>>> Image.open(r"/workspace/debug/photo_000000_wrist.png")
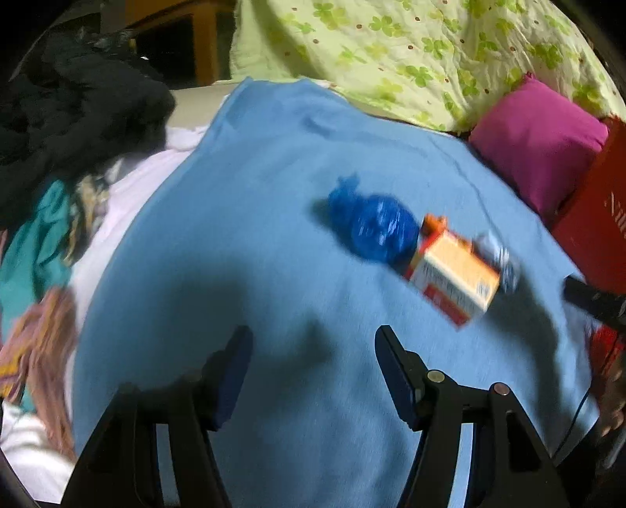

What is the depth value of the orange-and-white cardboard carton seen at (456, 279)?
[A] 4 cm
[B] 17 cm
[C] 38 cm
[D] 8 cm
[B] 17 cm
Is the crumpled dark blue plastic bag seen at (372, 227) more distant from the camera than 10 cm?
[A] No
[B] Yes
[B] Yes
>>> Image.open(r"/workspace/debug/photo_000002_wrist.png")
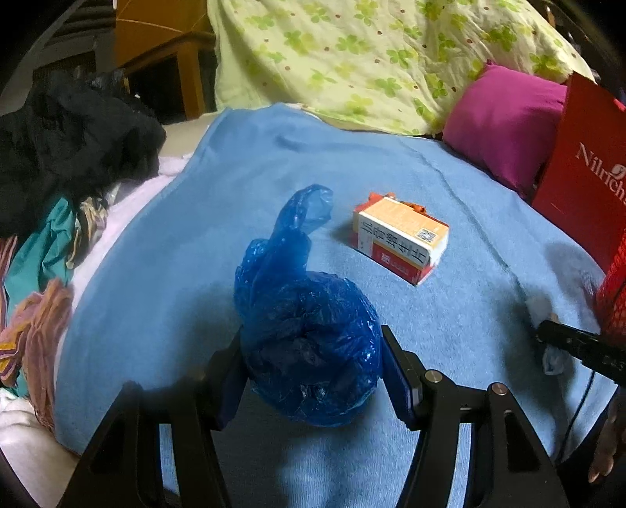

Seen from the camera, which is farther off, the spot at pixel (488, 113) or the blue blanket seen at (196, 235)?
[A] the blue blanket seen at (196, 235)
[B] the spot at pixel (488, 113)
[B] the spot at pixel (488, 113)
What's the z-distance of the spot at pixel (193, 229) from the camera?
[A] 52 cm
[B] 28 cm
[B] 28 cm
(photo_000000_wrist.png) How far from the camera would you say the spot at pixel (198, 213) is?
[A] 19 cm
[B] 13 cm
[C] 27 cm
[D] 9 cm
[C] 27 cm
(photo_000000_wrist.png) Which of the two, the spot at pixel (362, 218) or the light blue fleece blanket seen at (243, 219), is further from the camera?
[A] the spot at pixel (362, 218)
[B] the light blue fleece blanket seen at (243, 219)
[B] the light blue fleece blanket seen at (243, 219)
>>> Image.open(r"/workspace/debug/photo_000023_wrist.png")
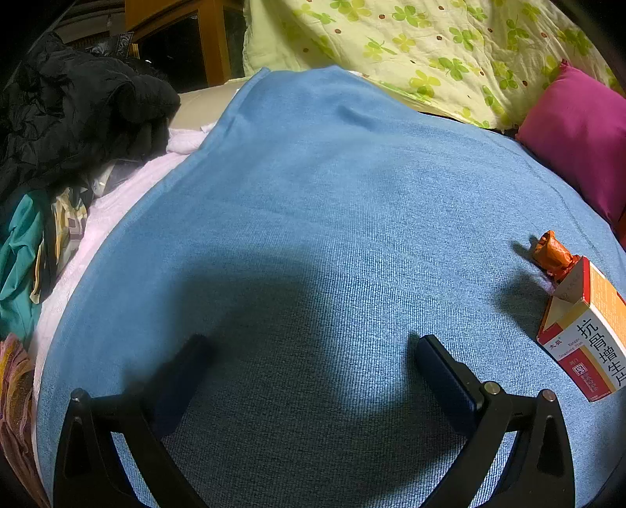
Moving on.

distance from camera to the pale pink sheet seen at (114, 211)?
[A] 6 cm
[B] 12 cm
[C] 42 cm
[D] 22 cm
[D] 22 cm
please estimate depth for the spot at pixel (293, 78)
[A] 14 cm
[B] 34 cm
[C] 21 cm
[B] 34 cm
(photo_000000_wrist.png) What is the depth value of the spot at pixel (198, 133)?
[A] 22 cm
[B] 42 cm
[B] 42 cm
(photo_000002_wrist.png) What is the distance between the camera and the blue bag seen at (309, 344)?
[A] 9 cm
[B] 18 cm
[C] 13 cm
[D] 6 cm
[A] 9 cm
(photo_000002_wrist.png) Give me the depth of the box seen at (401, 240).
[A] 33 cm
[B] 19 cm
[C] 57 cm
[B] 19 cm
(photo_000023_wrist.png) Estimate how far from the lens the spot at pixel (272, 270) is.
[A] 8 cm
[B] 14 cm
[B] 14 cm
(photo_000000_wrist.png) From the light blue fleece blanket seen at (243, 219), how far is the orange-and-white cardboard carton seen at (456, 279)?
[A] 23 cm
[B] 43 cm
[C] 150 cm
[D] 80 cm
[A] 23 cm
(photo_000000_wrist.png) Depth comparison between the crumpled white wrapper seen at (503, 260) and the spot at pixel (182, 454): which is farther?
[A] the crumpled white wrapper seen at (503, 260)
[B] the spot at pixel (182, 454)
[A] the crumpled white wrapper seen at (503, 260)
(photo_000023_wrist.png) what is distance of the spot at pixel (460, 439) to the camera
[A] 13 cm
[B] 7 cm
[B] 7 cm
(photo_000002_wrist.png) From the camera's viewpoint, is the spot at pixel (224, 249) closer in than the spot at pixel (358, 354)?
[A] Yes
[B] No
[B] No
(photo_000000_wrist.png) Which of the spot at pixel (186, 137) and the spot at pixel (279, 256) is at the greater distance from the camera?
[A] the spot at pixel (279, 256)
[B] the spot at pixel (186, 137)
[B] the spot at pixel (186, 137)
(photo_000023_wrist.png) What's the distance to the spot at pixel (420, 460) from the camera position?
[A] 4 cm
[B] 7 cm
[B] 7 cm
